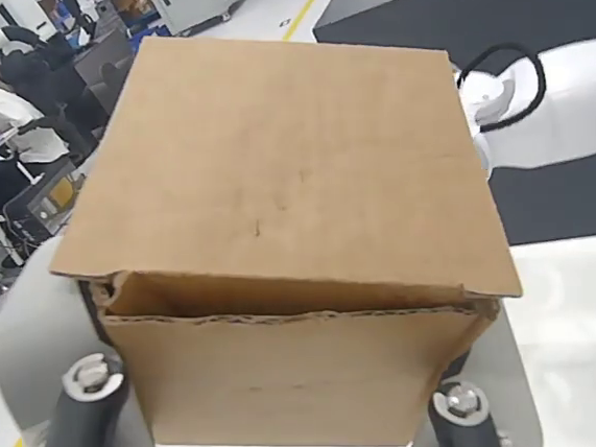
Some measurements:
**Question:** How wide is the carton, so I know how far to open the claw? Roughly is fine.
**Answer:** About 8 centimetres.

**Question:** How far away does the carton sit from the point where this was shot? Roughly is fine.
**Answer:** Estimated at 10 centimetres.

